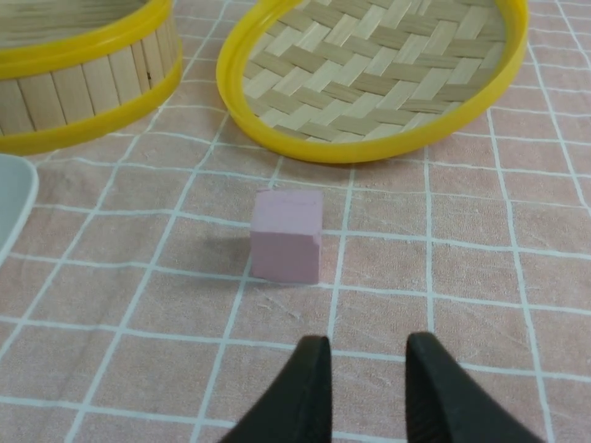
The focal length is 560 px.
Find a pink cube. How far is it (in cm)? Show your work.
Position in the image: (287, 211)
Edge pixels: (284, 282), (287, 190)
Apparent span = √((287 - 284)² + (282 - 190)²) = 92 px
True span ≈ 4.7 cm
Depth = focal length · true span / apparent span = 560 · 4.7 / 92 = 28.6 cm
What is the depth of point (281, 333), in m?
0.262
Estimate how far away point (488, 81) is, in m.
0.356
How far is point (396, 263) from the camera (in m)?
0.298
